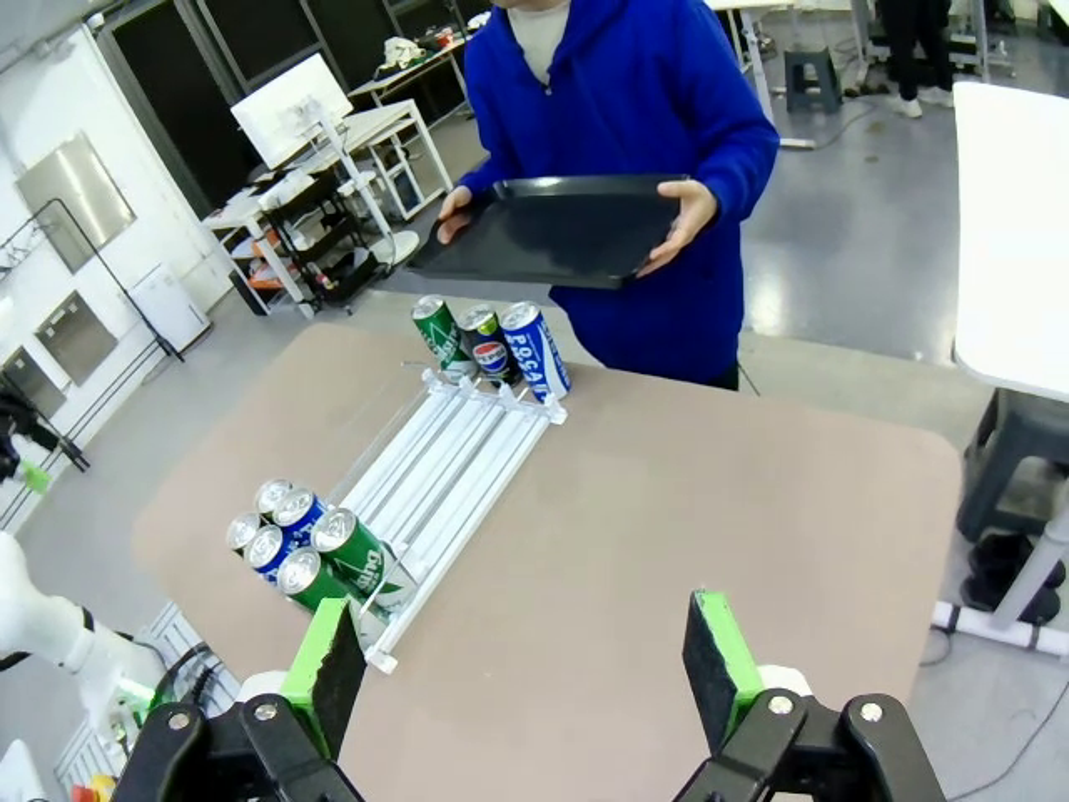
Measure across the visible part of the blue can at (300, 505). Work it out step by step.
True span ≈ 5.4 cm
Edge pixels: (288, 536), (308, 489)
Span in the image = sqrt((308 - 288)^2 + (536 - 489)^2) = 51 px
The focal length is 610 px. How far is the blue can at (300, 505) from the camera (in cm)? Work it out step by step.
Depth = focal length * true span / span in the image = 610 * 5.4 / 51 = 64.6 cm
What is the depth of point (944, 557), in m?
0.472
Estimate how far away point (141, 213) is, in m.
3.549
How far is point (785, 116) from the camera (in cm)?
324.9
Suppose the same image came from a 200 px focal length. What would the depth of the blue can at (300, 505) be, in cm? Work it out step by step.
Depth = focal length * true span / span in the image = 200 * 5.4 / 51 = 21.2 cm
